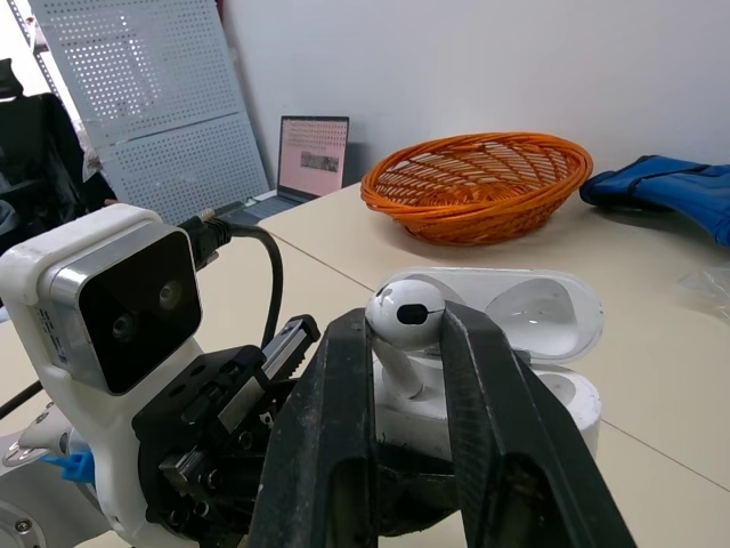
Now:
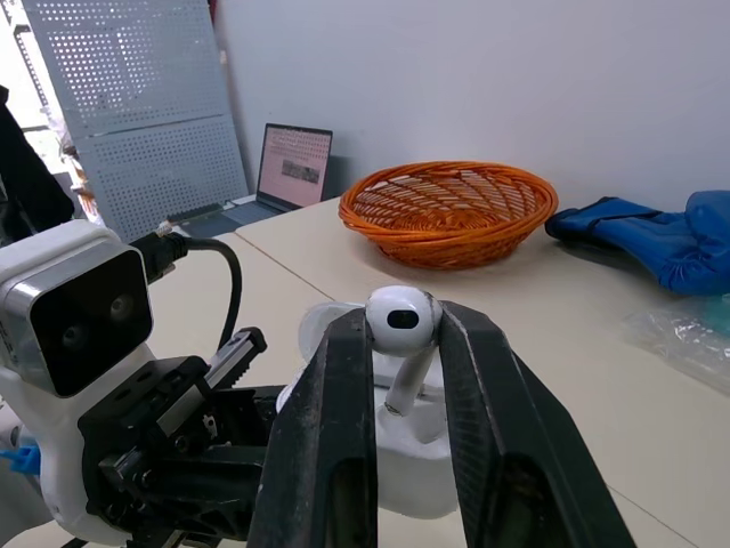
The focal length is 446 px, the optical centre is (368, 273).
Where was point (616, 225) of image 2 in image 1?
[659, 183]
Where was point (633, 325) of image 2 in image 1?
[688, 288]
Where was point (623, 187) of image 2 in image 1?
[663, 144]
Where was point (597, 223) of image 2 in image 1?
[637, 183]
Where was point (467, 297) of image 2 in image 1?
[501, 271]
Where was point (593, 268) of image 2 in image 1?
[636, 232]
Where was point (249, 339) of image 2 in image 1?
moved
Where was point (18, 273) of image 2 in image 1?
moved
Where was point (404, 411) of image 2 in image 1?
moved
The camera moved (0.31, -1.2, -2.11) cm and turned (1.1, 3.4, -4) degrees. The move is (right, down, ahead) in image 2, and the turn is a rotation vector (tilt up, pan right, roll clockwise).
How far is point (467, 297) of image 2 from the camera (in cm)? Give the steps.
Same point in image 1: (501, 271)
Lens distortion: small
Corrected for the turn = (501, 271) rotated by (-1.1, -3.4, 4) degrees = (472, 288)
Shift in y = 288 − 297 = -9 px, too small to triangulate
Estimated depth ≈ 54.0 cm
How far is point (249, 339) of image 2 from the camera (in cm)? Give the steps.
Same point in image 1: it moved, so can't triangulate
Estimated depth ≈ 20.5 cm
